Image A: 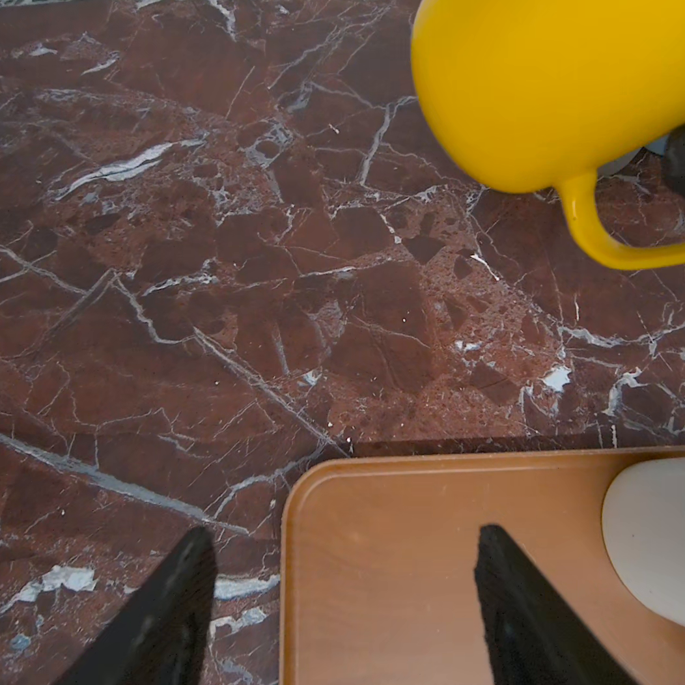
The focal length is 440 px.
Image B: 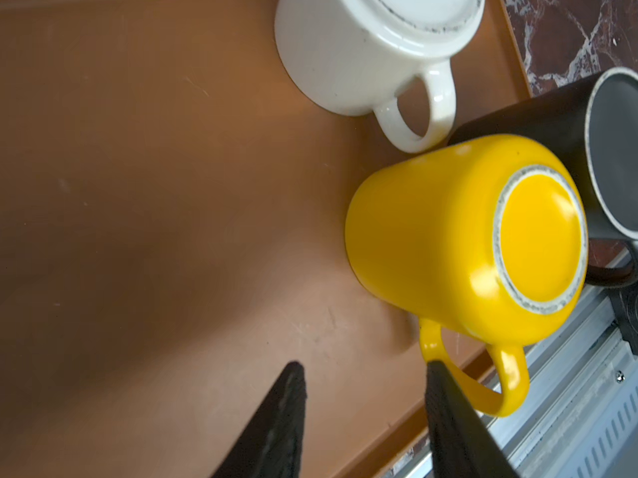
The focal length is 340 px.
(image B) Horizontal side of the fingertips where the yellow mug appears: right
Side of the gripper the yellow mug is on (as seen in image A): right
